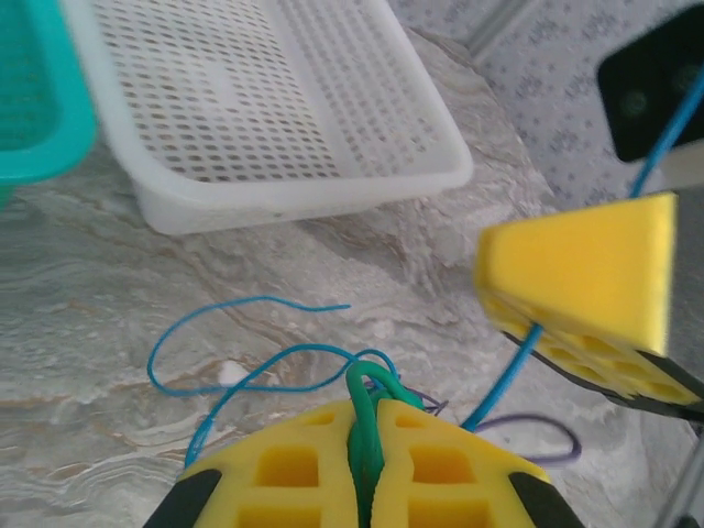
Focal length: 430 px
Who's closer to the camera, pixel (171,449) or pixel (567,206)? -> Pixel (171,449)
I'm trying to tell which is farther from the camera, pixel (151,79) or pixel (548,374). -> Pixel (548,374)
Estimate how far from the lens pixel (133,141) is. A rough figure will do. Don't use digits. -> One hundred eighty-four millimetres
Pixel (350,338) to pixel (20,74), how far? A rough figure will do. Don't use digits. -> Two hundred forty-nine millimetres
what is distance of pixel (350,338) to the camera
A rough figure will do. Don't use digits. -> Three hundred thirty-three millimetres
How far is it from pixel (171,449) over to pixel (151,79)? A rough figure will do. Don't use digits. -> Two hundred sixty-six millimetres
